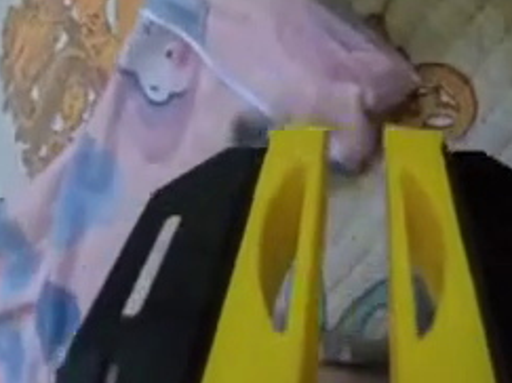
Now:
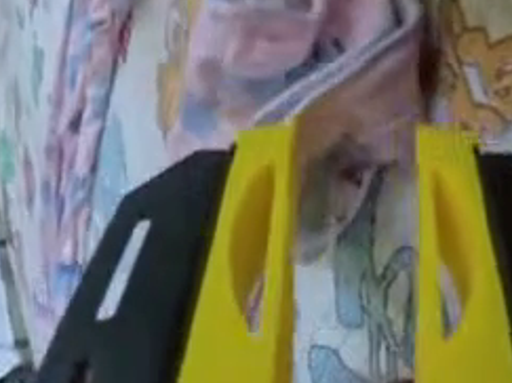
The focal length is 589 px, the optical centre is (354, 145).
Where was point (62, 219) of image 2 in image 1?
out of view
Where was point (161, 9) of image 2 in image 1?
out of view
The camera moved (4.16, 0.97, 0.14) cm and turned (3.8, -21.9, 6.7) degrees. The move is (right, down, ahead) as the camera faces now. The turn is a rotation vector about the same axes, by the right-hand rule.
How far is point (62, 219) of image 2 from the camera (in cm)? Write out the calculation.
In image 1: out of view, so can't triangulate
Depth by eye ≈ 54.0 cm
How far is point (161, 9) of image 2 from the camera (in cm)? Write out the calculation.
In image 1: out of view, so can't triangulate
Depth by eye ≈ 33.1 cm
